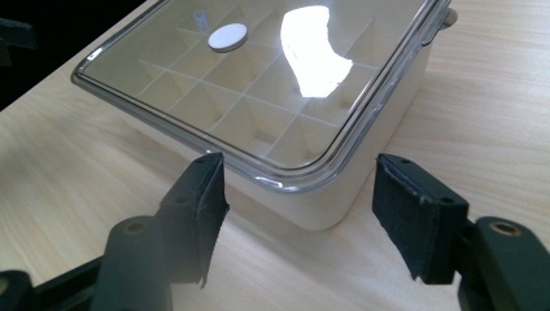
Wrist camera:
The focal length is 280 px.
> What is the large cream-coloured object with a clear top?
It is a storage box divided into compartments, with a transparent lid.
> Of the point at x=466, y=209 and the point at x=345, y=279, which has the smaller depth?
the point at x=466, y=209
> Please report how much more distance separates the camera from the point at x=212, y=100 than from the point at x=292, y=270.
about 3.3 in
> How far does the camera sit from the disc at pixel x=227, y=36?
about 9.3 in
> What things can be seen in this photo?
A cream compartment box with a clear lid, a small white disc, two black gripper fingers and a light wood-grain surface.
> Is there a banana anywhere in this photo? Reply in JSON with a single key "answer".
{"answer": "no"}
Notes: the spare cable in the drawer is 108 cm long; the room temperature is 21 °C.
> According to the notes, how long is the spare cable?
108 cm
